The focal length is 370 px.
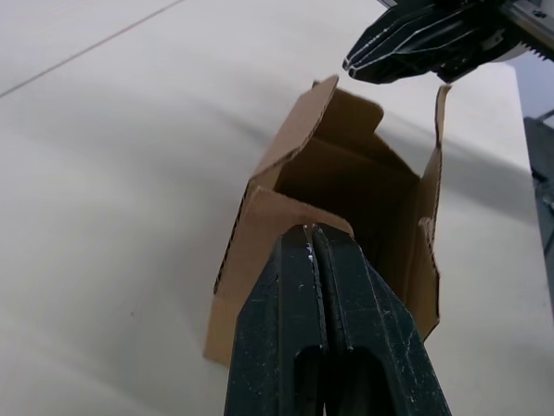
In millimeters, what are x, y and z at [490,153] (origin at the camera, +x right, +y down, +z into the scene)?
(210, -53, 357)

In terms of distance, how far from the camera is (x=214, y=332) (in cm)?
14.4

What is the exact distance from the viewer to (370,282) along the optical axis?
0.07m

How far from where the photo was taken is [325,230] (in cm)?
8.5

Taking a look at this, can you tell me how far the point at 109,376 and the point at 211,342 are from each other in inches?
1.74

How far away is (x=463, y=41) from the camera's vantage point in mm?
163

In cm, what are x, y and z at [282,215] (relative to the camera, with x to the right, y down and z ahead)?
(0.2, 0.2, 10.6)

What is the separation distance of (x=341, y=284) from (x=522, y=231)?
0.29 m

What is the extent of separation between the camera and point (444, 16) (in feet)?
0.53

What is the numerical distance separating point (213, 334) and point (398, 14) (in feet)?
0.52

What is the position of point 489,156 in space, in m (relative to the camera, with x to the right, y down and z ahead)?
(0.206, -0.050, 0.352)

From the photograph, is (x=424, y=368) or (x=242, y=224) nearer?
(x=424, y=368)

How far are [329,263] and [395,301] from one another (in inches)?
0.54

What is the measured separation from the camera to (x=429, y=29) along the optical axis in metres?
0.16

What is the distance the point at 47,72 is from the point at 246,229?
0.25m

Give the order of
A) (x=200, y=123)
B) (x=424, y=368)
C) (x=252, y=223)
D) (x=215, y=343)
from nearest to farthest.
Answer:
(x=424, y=368)
(x=252, y=223)
(x=215, y=343)
(x=200, y=123)

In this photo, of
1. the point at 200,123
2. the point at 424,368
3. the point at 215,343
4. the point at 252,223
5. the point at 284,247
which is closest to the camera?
the point at 424,368

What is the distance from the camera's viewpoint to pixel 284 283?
0.218 ft

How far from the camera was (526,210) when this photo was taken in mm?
310

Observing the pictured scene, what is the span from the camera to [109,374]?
0.495 feet

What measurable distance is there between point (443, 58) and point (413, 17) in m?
0.02

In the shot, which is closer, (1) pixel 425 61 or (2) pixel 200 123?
(1) pixel 425 61

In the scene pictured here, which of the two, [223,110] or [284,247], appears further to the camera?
[223,110]
